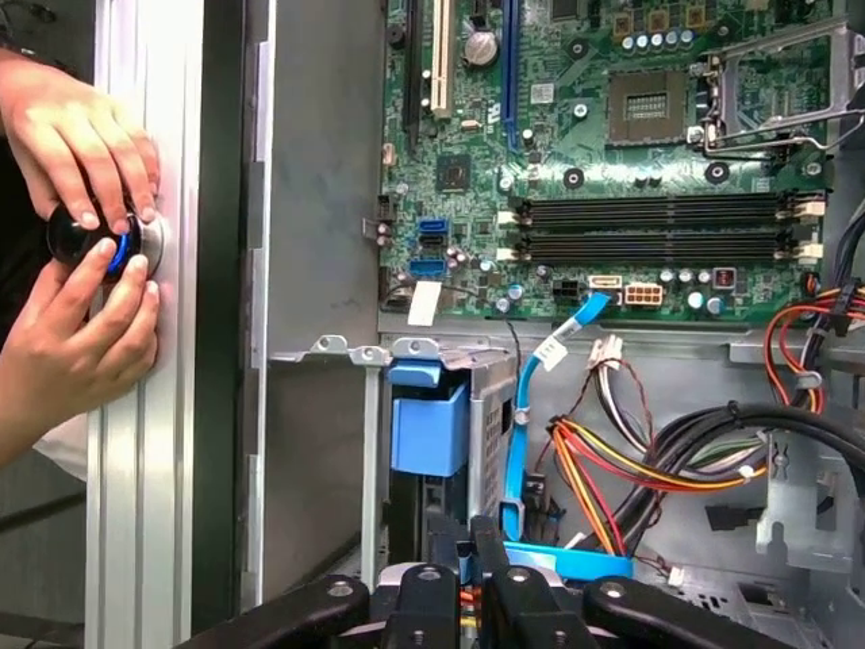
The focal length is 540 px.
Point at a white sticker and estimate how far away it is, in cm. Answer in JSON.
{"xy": [425, 300], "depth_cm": 27.7}
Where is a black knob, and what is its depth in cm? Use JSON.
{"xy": [70, 242], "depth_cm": 39.2}
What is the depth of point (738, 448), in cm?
27.8
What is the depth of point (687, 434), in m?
0.26
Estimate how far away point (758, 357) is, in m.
0.28
